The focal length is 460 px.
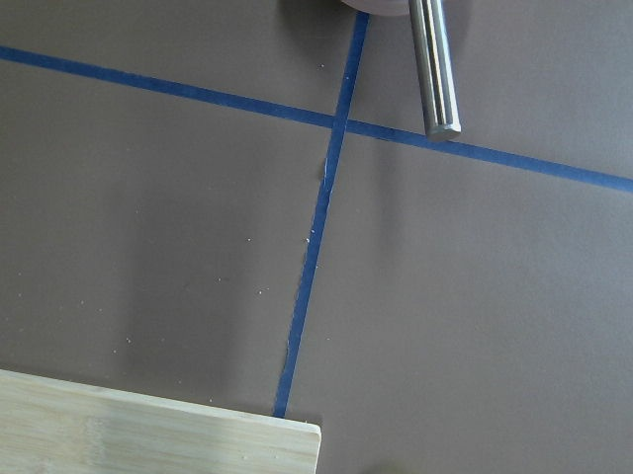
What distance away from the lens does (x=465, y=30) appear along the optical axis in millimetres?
361

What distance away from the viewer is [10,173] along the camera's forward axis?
358 millimetres

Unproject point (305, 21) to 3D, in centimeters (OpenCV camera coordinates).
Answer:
(-1.0, -16.8, 35.9)

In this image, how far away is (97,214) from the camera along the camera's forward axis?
36.0 cm

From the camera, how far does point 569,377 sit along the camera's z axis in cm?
37.0

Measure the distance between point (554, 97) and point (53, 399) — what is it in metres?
0.455

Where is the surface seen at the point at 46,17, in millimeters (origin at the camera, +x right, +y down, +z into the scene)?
(-211, -171, 355)

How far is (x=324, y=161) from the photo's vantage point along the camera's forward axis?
0.361 metres

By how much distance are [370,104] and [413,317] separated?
0.173m

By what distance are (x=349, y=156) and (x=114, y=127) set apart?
0.186 meters

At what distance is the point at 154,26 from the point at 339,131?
0.166m

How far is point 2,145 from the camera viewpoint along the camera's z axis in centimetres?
35.7

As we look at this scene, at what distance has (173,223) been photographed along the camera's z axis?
14.21 inches

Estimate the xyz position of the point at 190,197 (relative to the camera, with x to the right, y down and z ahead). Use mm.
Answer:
(-100, -30, 361)

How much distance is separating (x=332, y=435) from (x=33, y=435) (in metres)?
0.230

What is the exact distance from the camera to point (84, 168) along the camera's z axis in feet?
1.177

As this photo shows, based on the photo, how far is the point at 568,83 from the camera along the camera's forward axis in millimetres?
363

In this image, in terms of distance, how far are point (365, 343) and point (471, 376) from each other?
0.090 metres
